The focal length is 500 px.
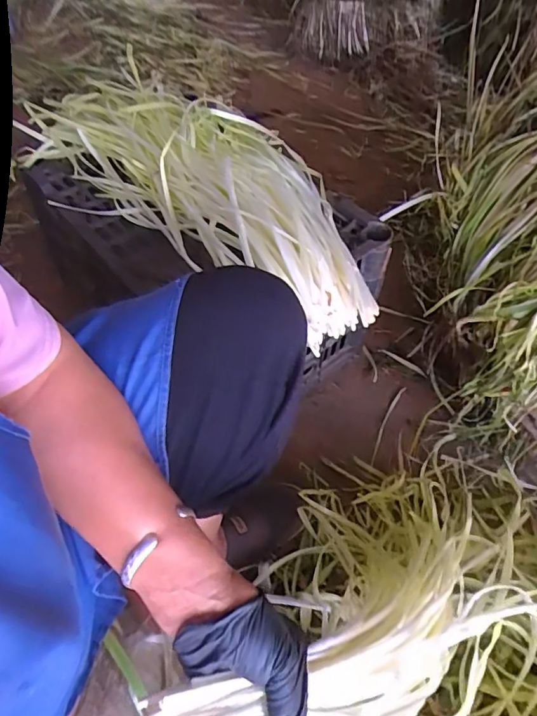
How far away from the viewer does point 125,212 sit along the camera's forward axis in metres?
0.706

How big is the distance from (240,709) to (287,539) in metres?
0.375

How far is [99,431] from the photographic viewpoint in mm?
353

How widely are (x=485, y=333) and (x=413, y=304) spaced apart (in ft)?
0.980

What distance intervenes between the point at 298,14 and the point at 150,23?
45.2 centimetres

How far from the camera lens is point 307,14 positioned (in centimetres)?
145.3

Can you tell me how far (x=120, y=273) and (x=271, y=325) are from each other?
11.42 inches

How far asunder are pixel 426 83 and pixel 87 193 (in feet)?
3.796

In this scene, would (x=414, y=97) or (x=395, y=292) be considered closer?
(x=395, y=292)

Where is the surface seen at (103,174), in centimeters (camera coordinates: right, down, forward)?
(-24.5, -27.2, 73.9)

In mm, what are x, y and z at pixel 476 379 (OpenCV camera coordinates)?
(299, 32, 718)

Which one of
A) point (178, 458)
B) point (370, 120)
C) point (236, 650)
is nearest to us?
point (236, 650)

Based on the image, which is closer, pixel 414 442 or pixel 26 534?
pixel 26 534

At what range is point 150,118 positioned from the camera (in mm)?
721

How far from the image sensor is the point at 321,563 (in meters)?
0.683

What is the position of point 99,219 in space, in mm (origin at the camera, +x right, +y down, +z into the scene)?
(-241, -196, 709)

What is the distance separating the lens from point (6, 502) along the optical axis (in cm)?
23.1

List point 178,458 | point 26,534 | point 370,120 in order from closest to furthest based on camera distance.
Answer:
point 26,534, point 178,458, point 370,120

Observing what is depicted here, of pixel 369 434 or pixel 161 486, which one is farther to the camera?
pixel 369 434

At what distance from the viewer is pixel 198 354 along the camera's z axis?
459mm

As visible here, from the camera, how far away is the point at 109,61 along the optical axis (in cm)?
138.6

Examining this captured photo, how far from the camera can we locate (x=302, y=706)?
33.2cm

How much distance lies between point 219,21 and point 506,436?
1.774 meters
